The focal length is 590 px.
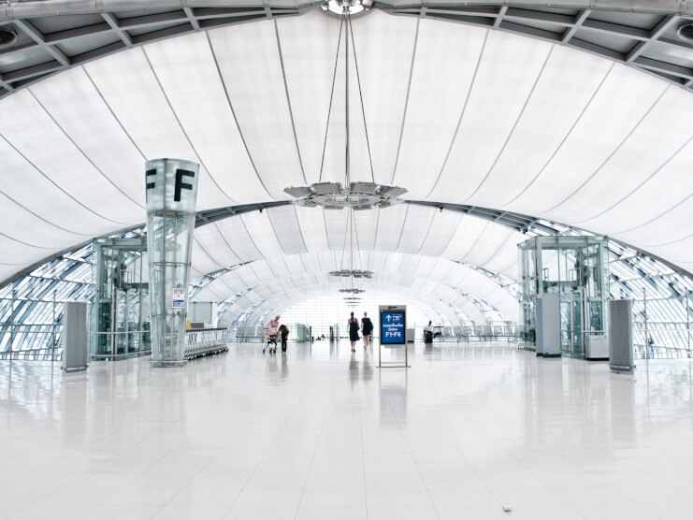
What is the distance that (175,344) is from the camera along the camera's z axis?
1769 centimetres

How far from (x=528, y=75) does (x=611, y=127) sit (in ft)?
14.7

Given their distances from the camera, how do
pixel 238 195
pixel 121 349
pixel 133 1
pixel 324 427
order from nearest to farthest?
pixel 324 427, pixel 133 1, pixel 121 349, pixel 238 195

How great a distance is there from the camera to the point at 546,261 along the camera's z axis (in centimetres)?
2417

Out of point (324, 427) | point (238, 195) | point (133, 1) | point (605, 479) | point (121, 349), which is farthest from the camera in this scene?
point (238, 195)

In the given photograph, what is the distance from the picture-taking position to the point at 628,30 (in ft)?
57.4

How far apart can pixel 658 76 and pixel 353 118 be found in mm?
11977

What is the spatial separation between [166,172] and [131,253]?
7253 mm

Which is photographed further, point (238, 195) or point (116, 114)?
point (238, 195)

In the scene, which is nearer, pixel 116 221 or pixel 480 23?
pixel 480 23

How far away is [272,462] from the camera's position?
229 inches

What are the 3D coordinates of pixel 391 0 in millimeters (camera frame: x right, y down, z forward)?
(1263, -7299, 16634)

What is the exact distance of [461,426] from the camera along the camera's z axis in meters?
7.61

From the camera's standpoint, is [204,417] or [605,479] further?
[204,417]

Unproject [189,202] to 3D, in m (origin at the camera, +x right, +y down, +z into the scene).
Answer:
(-4.85, -1.78, 18.31)

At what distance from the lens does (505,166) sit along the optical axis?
28.5 metres

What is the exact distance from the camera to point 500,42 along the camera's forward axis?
20.8 meters

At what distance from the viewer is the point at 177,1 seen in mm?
14210

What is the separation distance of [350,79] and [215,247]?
30190 millimetres

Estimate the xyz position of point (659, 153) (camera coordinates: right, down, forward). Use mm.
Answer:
(12831, -4348, 24163)

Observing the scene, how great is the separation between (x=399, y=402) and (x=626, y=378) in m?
6.89

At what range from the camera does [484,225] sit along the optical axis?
46721mm

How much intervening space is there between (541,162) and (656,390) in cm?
1769
